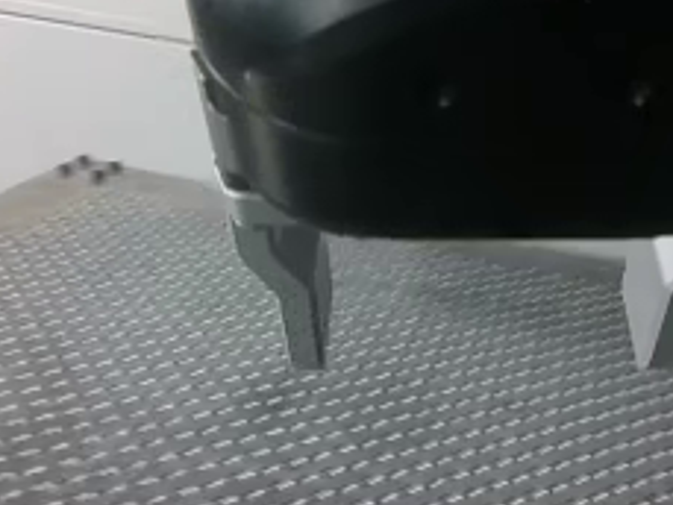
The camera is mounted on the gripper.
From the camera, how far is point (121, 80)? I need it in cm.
132.0 cm
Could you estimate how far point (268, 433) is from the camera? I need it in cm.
46.6 cm
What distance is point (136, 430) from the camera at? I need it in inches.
18.1 in
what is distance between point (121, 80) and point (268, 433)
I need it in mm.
956 mm
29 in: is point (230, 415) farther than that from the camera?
nope
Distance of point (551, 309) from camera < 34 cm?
nope
